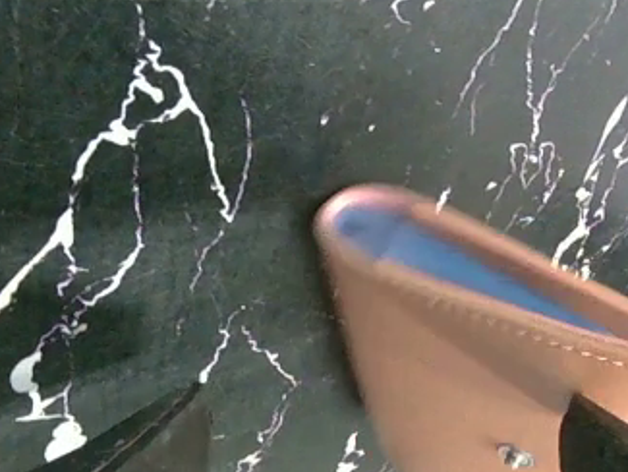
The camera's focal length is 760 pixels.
Say the depth of the card holder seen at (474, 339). Measure in centimetres.
16.7 centimeters.

In which direction and by how much should the end effector translate sideways to align with the card holder? Measure in centimetres.
Right 2.0 centimeters.

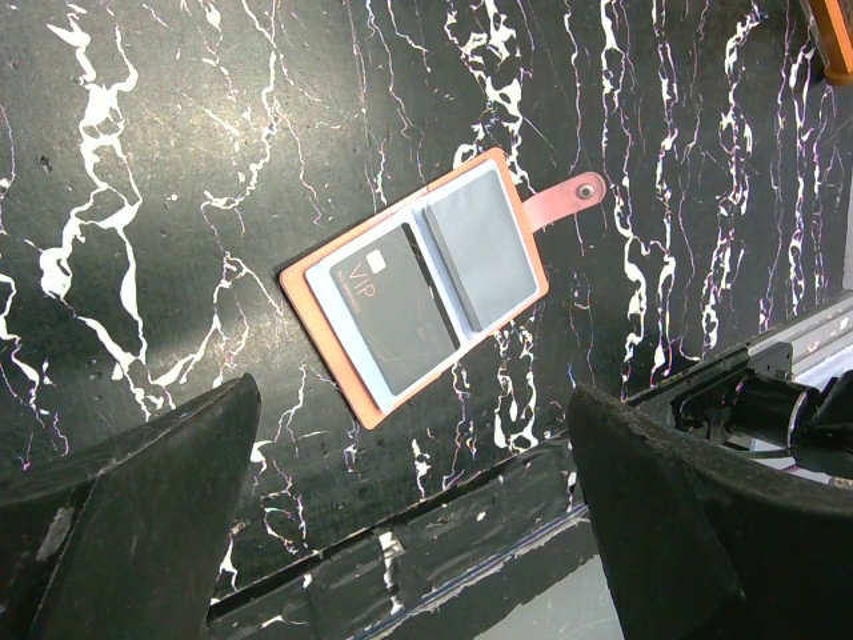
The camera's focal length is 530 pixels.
Say the depth of the dark card seen at (383, 280). Measure in centimetres.
28.6 centimeters.

In which direction and by how much should the end effector translate sideways to align with the dark card seen at (383, 280)? Measure in centimetres.
Left 1.7 centimeters.

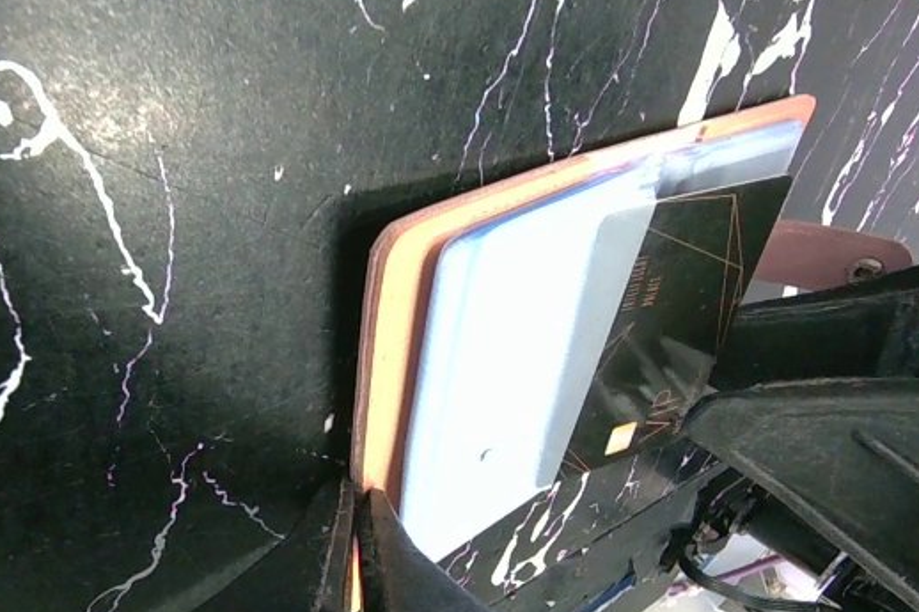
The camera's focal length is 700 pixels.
Say the depth of the dark card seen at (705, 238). Measure in centimetres.
16.6 centimeters.

In which direction and by how much should the end effector translate sideways to align with the dark card? Measure in centimetres.
Right 8.4 centimeters.

